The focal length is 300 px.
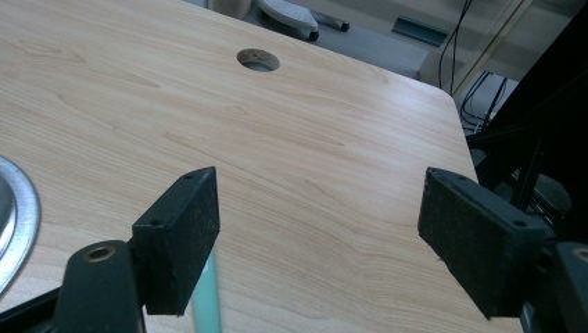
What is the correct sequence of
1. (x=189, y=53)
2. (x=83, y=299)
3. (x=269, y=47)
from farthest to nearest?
(x=269, y=47) → (x=189, y=53) → (x=83, y=299)

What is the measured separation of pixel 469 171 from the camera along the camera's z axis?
0.298 metres

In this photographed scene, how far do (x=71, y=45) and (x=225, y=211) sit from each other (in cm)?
23.2

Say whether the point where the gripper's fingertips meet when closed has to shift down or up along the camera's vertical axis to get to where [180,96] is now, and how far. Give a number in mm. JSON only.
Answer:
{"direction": "up", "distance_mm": 69}

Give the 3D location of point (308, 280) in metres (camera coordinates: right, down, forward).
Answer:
(0.009, 0.070, 0.184)

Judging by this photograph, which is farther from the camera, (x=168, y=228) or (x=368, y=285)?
(x=368, y=285)

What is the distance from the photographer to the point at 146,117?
0.242 m

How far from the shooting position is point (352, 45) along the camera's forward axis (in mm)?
1853

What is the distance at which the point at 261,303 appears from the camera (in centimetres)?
16.8

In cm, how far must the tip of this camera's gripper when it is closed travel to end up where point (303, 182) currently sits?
12.3

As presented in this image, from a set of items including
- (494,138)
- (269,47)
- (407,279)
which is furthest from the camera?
(494,138)

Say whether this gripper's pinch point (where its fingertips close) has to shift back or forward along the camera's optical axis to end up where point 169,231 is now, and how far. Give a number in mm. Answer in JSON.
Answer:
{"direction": "back", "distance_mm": 48}

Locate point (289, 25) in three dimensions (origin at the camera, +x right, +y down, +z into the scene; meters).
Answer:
(-0.026, -0.843, 1.804)

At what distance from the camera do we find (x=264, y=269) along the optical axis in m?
0.182

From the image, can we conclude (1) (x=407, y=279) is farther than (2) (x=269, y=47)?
No

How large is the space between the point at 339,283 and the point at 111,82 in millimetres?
247

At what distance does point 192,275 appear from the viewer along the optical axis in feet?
0.253

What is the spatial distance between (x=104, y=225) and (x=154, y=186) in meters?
0.038

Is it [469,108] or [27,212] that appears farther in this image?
[469,108]

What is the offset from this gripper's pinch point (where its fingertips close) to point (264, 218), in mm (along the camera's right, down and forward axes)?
(-29, 29, 93)

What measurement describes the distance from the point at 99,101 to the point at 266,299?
7.99 inches

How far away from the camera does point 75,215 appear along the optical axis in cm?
17.5

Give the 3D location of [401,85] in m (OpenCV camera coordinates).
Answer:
(0.139, -0.104, 0.386)

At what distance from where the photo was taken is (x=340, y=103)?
0.324 metres

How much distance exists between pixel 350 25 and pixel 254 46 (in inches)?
74.87

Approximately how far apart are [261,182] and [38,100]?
0.181 m

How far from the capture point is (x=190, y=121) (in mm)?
251
